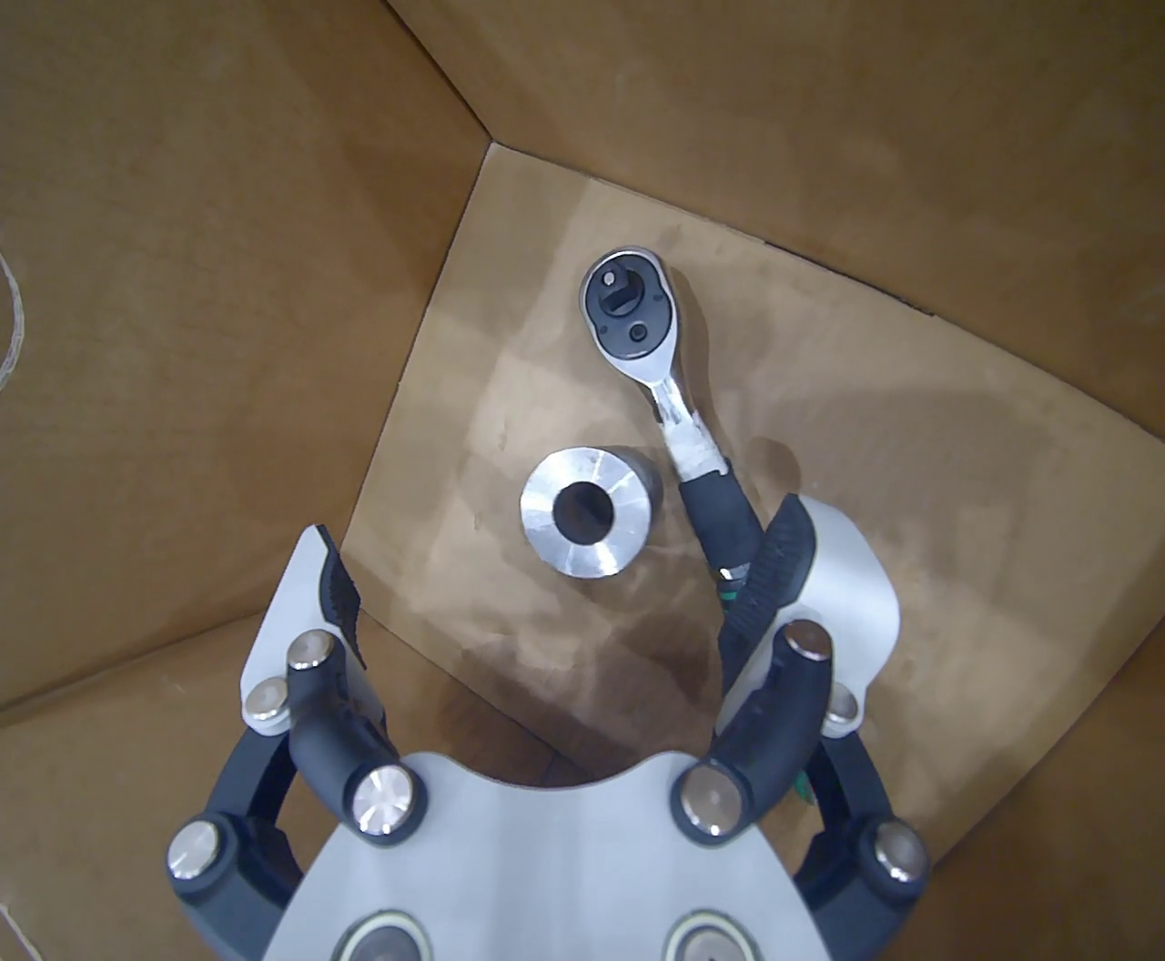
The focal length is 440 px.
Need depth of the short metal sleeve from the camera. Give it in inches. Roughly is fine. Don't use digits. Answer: Five inches
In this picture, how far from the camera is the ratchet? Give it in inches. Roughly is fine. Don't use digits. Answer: Six inches
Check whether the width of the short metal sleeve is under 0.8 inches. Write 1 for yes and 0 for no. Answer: 0
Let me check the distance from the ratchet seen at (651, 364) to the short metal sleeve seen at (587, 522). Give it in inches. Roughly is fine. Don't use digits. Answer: Two inches
